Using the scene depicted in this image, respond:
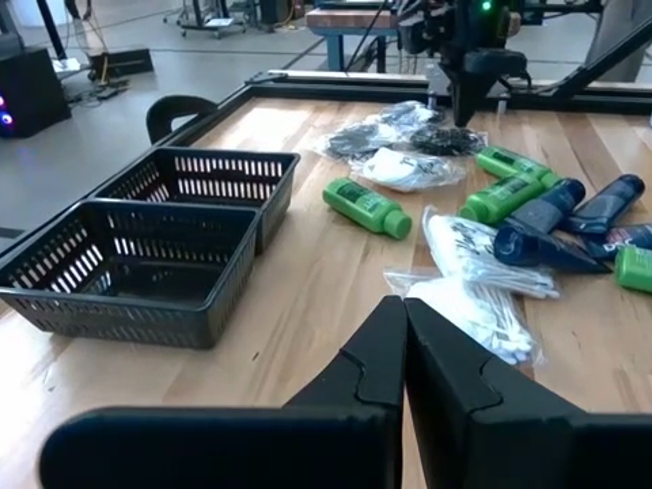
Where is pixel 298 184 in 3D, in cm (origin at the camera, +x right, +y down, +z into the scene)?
(-3.1, -7.0, 51.3)

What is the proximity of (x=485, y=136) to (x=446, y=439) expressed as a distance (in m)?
0.60

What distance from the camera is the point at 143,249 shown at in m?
0.40

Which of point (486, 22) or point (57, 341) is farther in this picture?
point (486, 22)

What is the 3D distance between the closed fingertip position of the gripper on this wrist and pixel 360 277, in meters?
0.26

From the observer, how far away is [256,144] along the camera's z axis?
2.032 ft

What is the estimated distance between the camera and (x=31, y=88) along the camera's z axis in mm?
3552

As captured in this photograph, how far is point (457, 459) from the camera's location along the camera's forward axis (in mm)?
62

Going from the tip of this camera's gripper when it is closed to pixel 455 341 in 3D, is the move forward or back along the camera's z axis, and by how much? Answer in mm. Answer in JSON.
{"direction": "back", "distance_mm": 31}

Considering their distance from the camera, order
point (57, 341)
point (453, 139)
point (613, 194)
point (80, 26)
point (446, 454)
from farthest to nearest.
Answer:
point (80, 26) → point (453, 139) → point (613, 194) → point (57, 341) → point (446, 454)

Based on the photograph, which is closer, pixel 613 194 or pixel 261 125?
pixel 613 194

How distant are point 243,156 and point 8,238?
241.2 cm

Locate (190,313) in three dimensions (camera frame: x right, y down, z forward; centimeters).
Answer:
(-8.3, 4.3, 27.9)

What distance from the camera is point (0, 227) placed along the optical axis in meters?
2.42

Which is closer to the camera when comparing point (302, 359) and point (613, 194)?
point (302, 359)

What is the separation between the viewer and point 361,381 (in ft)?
0.21

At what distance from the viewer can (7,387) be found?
0.973ft

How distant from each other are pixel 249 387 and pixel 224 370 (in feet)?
0.08

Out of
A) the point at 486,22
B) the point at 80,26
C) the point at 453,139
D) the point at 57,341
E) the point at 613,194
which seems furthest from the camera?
the point at 80,26

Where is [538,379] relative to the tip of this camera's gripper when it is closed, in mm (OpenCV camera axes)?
(117, 67, 161)

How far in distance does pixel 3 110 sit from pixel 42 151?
0.53 metres

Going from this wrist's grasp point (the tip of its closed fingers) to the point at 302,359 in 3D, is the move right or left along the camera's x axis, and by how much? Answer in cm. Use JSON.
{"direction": "left", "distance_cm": 3.4}

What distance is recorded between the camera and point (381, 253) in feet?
1.29

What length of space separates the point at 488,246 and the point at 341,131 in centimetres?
33.1

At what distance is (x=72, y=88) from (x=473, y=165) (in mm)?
4970

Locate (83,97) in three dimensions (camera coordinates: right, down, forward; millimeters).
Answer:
(-2262, -1382, 4288)

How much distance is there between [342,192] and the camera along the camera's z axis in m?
0.43
